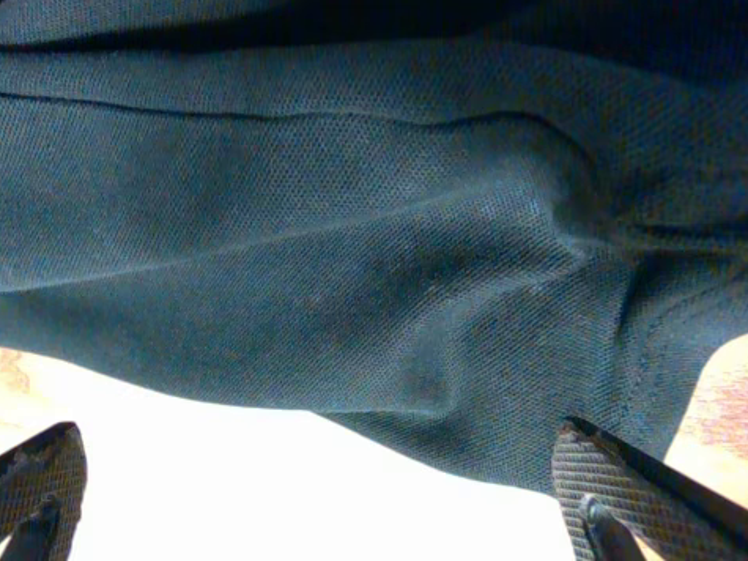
Current distance from fingertips to the dark fabric seen at (436, 230)?
57 millimeters

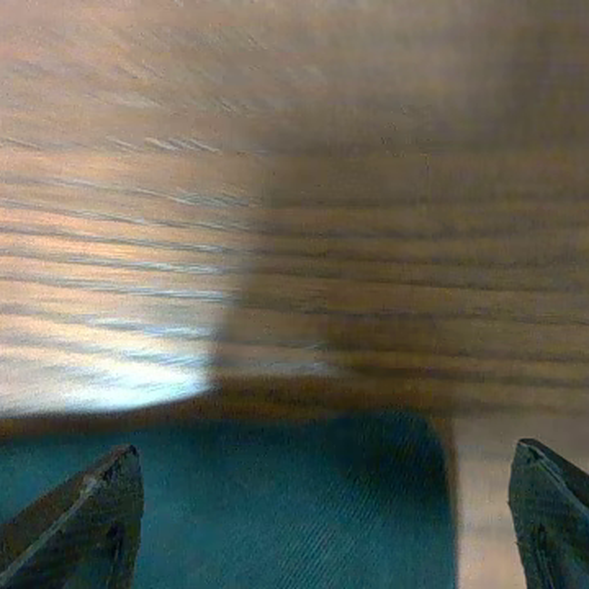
Current distance from fingertips to the dark fabric seen at (292, 506)?
29 millimeters

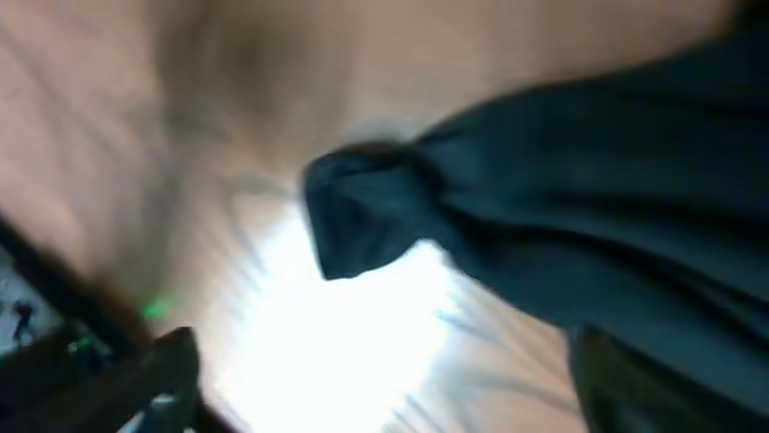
Current distance from fingertips to the dark fabric seen at (585, 190)?
166 millimeters

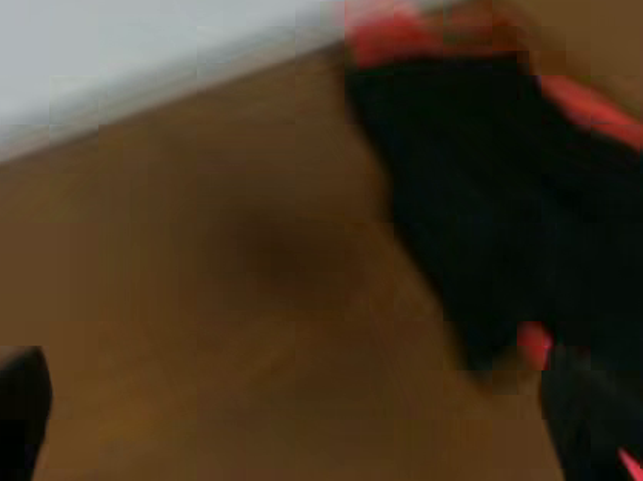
Current distance from fingertips to the dark fabric seen at (563, 235)?
404 millimeters

